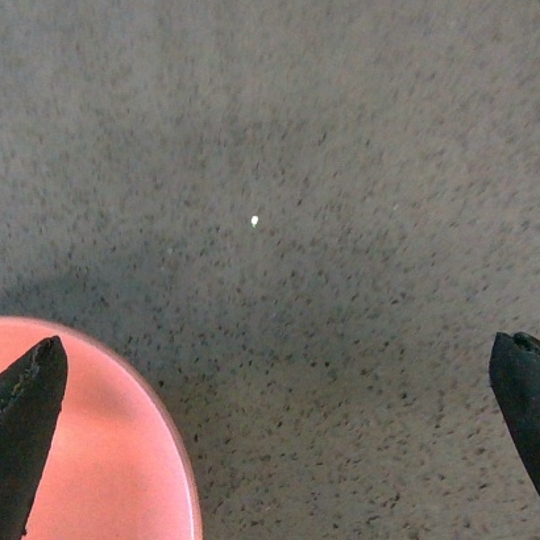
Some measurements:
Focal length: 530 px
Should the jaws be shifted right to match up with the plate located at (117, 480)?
No.
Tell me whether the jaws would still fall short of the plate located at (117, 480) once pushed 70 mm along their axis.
No.
